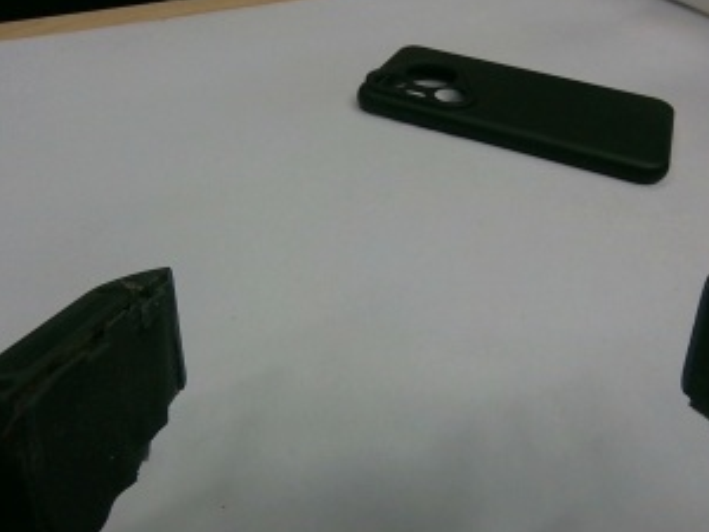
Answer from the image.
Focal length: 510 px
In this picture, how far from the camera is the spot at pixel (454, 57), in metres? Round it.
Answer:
0.31 m.
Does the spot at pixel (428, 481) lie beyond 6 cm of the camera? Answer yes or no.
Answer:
Yes
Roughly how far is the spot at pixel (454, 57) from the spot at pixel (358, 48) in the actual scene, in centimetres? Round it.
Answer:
Looks like 7 cm.
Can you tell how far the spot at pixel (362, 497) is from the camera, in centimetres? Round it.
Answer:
Around 14 cm.
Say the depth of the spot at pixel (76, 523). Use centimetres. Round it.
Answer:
Somewhere near 7 cm.
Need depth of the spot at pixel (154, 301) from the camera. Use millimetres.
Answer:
It's roughly 82 mm from the lens.
